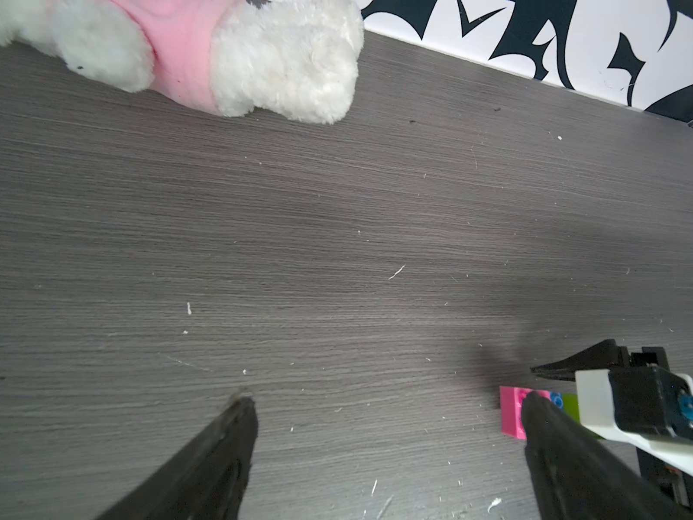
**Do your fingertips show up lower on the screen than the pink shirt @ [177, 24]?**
yes

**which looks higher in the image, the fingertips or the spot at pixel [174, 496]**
the fingertips

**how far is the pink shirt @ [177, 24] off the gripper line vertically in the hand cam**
up: 13.2 cm

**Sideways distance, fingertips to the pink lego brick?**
right: 11.7 cm

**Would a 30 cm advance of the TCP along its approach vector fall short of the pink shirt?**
no

